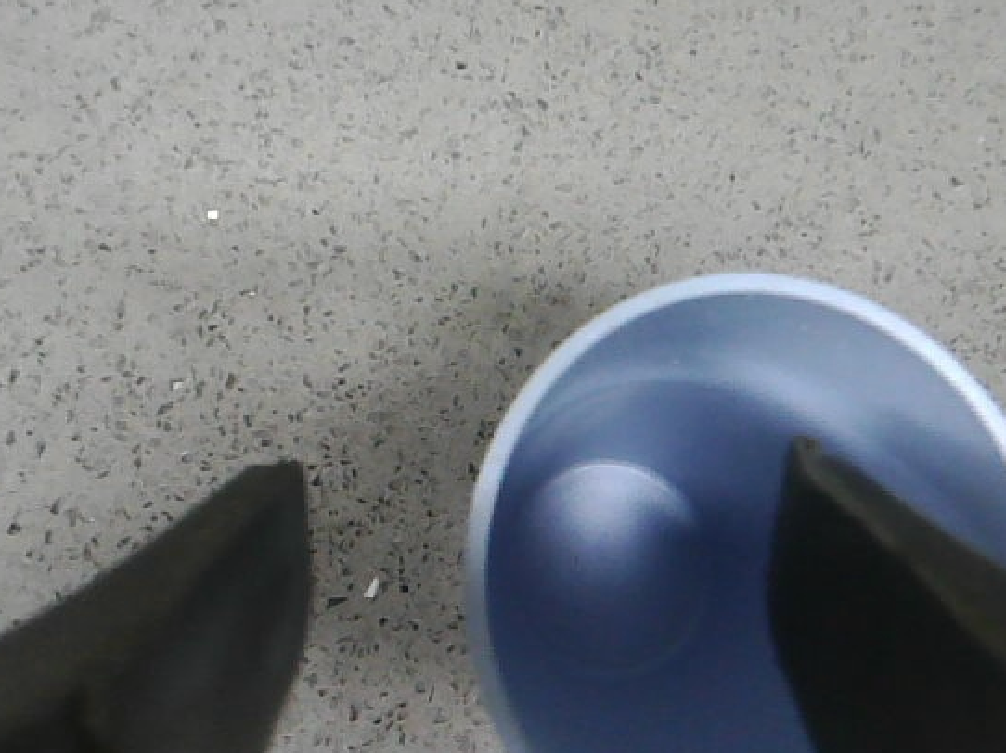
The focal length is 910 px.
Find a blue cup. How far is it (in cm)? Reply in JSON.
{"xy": [628, 486], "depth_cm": 22.0}
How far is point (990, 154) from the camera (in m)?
0.26
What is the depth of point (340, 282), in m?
0.23
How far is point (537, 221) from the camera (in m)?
0.24
